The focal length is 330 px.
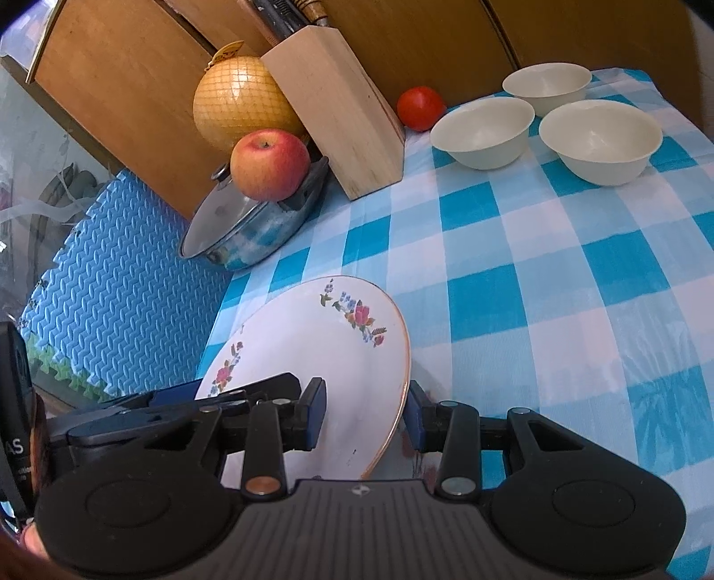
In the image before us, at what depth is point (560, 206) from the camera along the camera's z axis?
0.23m

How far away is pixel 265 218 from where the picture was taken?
0.38m

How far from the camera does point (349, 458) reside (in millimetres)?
132

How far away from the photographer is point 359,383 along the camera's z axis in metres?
0.15

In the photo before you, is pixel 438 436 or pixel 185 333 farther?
pixel 185 333

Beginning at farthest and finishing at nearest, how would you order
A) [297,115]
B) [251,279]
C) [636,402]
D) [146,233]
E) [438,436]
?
[146,233] > [251,279] > [297,115] > [636,402] > [438,436]

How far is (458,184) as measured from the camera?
0.31 metres

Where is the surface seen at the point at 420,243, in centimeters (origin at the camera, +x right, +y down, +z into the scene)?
(5.6, -6.1, 29.7)

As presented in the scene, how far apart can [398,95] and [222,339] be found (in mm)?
428

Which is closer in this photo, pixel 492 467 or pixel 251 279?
pixel 492 467

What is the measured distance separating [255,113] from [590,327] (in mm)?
397

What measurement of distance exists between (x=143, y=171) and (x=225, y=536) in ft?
2.61

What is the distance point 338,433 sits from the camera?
14.7cm

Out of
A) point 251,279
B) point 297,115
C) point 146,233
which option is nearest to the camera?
point 297,115

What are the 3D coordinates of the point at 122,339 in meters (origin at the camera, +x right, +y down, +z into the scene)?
(-0.520, 0.065, 0.591)

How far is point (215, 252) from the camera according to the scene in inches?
15.28

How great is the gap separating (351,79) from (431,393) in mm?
341

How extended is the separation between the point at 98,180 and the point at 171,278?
2.223 feet

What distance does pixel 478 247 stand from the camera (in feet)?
0.84

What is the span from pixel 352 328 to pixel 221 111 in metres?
0.33

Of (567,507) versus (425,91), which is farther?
(425,91)

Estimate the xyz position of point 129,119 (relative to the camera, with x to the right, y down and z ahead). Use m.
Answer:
(-0.463, -0.384, 0.465)

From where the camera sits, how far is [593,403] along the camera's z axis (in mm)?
148
